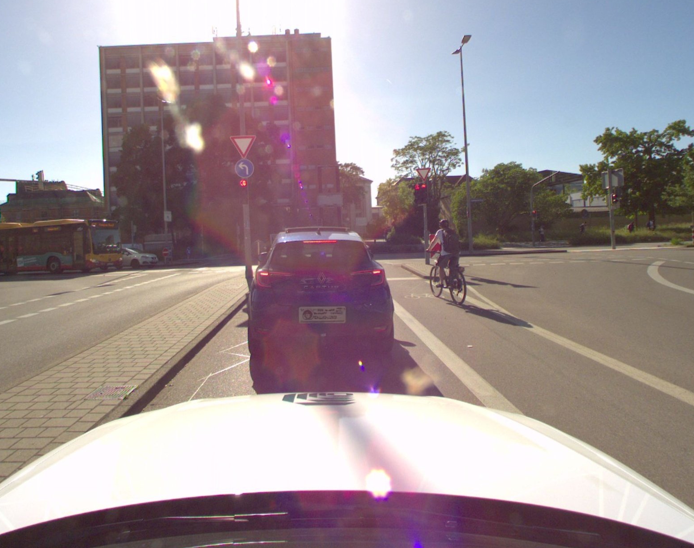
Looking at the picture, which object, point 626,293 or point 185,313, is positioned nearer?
point 185,313

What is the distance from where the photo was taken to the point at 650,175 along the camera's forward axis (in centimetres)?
4413

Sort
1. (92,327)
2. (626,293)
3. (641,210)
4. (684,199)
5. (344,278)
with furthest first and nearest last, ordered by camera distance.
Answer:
(641,210), (684,199), (626,293), (92,327), (344,278)

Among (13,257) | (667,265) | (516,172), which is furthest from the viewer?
(516,172)

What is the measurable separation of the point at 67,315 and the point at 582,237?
39347mm

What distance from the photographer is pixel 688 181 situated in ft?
124

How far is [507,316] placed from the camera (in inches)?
308

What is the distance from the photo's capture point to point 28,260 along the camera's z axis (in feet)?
76.7

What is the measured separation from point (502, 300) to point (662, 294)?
3557 mm

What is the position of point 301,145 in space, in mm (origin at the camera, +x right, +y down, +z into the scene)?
(-8732, -23478, 77426)

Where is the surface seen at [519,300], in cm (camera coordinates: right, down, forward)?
(353, 51, 944)

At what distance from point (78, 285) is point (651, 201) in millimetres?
49368

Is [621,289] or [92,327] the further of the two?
[621,289]

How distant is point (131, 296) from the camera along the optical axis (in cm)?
1113

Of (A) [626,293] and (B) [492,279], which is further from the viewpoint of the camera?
(B) [492,279]

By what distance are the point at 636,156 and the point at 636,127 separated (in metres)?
3.36

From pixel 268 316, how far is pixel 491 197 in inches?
1632

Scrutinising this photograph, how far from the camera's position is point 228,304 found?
8510 millimetres

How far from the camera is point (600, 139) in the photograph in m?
48.9

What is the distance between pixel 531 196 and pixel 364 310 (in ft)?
134

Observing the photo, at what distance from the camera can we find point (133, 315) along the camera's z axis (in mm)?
8205

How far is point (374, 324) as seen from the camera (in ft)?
16.9

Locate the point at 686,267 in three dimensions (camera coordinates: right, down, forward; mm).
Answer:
(10330, -272, 14257)
